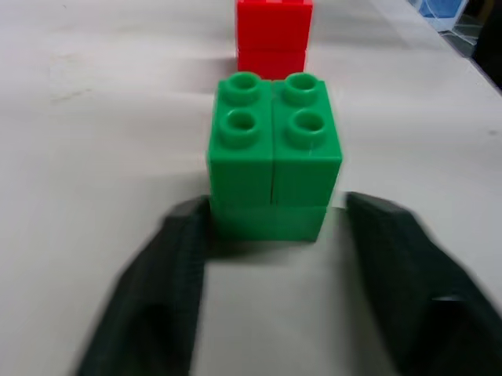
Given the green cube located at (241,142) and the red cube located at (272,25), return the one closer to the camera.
The green cube
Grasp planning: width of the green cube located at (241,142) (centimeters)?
1.6cm
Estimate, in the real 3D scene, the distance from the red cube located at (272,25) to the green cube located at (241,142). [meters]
0.074m
